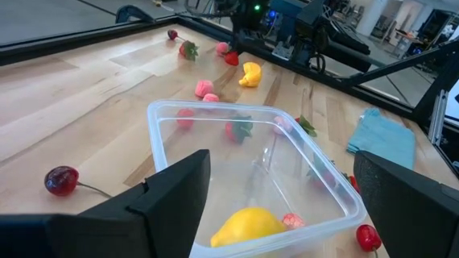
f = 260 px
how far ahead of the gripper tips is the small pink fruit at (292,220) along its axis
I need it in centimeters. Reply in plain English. Measured along the approach axis, the fingertips are short of the small pink fruit at (292,220) by 10.7 centimeters.
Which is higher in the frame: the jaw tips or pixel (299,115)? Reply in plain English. Pixel (299,115) is higher in the frame.
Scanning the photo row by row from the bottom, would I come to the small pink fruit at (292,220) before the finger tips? Yes.
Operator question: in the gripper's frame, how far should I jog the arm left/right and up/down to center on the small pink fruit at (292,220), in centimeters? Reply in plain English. Aligning the claw with the small pink fruit at (292,220) in gripper coordinates takes 2.1 centimeters to the right and 12.7 centimeters down.
